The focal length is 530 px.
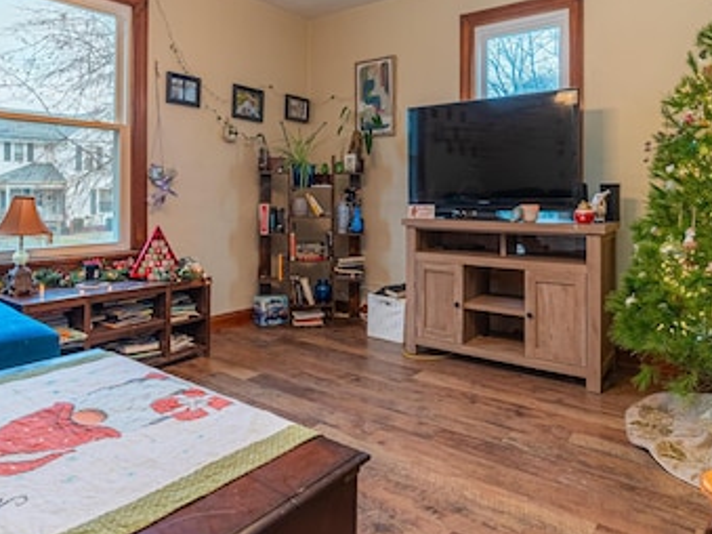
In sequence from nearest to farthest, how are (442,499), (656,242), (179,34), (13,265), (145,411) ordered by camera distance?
(145,411) < (442,499) < (656,242) < (13,265) < (179,34)

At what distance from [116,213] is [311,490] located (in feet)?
9.35

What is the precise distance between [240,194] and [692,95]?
2973 millimetres

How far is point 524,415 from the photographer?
251 cm

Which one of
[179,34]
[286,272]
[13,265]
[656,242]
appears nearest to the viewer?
[656,242]

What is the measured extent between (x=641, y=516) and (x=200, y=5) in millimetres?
3753

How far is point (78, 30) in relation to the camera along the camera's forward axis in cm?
300

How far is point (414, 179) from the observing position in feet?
11.5

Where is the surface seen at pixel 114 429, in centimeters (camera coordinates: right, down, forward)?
(-52, 34, 117)

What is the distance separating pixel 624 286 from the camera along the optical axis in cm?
232

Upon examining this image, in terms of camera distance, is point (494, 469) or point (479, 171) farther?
point (479, 171)

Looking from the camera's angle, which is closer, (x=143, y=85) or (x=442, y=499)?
(x=442, y=499)

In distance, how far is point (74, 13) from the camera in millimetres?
2966

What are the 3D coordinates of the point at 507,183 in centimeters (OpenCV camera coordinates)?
(91, -52, 314)

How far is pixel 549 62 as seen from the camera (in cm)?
330

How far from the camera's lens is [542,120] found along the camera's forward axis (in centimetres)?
296

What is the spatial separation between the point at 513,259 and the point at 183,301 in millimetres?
2017

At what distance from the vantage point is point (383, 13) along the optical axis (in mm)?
3939

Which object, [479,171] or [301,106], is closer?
[479,171]

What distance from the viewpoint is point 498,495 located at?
6.17ft

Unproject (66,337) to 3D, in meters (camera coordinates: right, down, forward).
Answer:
(-1.45, 0.33, 2.69)

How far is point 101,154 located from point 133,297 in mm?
962

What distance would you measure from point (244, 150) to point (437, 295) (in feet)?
6.13
